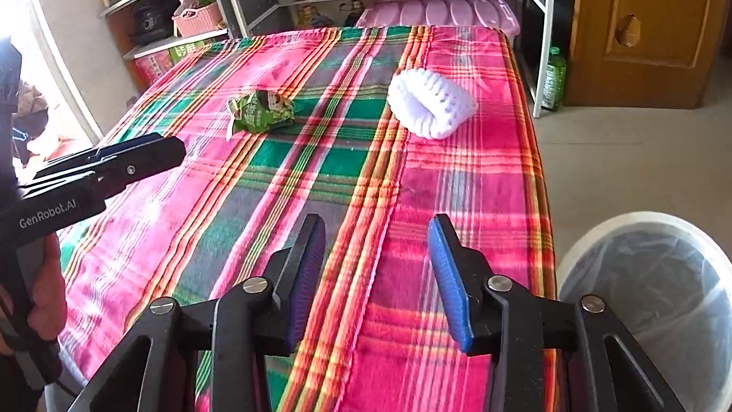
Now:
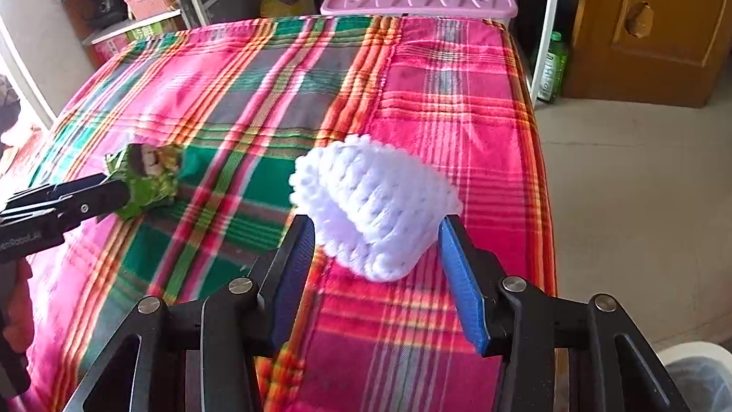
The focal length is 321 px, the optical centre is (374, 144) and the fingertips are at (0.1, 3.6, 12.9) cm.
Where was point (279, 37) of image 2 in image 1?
[345, 40]
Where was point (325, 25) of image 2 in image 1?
[379, 31]
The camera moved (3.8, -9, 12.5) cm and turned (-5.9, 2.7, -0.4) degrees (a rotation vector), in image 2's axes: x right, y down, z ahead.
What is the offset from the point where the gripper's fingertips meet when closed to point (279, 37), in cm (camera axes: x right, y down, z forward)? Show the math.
Same point in image 1: (345, 40)
Lens distortion: too large to triangulate
Estimated depth: about 32.0 cm
Right of the camera: about -10.1 cm
Down from the camera: about -11.4 cm
Offset = (right, down, depth) - fingertips = (-10.1, -11.4, 32.0) - (0.1, 3.6, 12.9) = (-10.2, -15.0, 19.1) cm
Between the fingers? no
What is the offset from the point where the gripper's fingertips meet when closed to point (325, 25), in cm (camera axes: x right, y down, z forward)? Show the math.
Same point in image 1: (379, 31)
Lens distortion: too large to triangulate
Estimated depth: about 31.6 cm
Right of the camera: about -5.0 cm
Down from the camera: about -12.4 cm
Offset = (right, down, depth) - fingertips = (-5.0, -12.4, 31.6) - (0.1, 3.6, 12.9) = (-5.1, -16.0, 18.7) cm
Between the fingers? no
